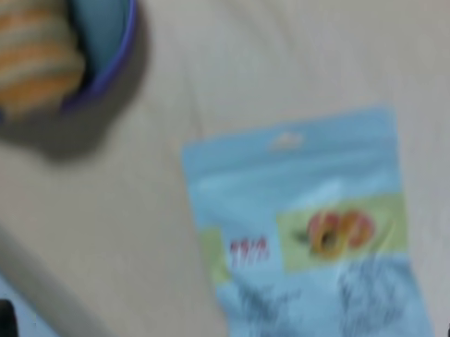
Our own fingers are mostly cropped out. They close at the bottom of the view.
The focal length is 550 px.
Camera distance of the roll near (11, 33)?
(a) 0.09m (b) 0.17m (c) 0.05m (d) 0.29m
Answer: (d) 0.29m
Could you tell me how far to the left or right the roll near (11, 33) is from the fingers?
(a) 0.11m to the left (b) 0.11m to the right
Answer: (a) 0.11m to the left
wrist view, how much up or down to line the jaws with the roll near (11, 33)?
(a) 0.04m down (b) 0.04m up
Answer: (b) 0.04m up
